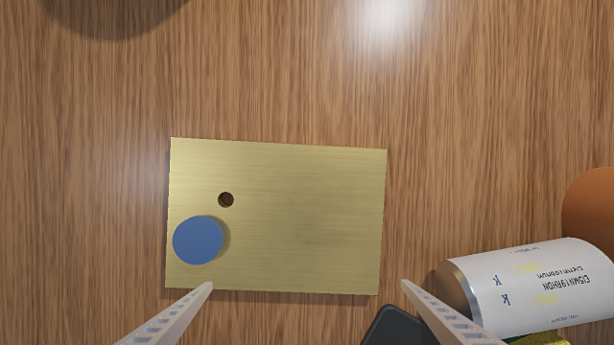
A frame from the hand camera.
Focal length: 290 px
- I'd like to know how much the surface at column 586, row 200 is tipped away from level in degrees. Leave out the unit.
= 90
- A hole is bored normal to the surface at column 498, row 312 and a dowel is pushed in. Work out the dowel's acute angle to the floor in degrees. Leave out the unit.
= 84
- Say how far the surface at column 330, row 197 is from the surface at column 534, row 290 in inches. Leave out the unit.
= 7
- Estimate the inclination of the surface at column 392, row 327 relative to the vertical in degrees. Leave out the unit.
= 90
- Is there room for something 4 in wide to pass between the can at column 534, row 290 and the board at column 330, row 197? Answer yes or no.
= No.
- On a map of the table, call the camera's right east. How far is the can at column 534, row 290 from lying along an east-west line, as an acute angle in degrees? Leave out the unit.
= 10
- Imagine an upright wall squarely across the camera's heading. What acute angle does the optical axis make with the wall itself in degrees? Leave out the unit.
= 3
